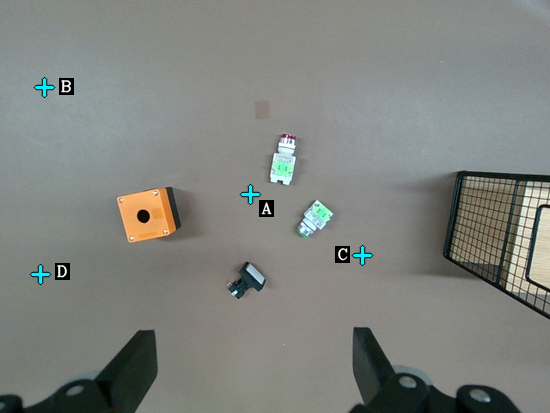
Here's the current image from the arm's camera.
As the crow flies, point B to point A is 400 mm.
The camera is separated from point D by 622 mm.
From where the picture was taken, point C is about 606 mm away.
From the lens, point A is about 592 mm away.
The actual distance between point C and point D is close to 602 mm.
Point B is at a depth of 570 mm.
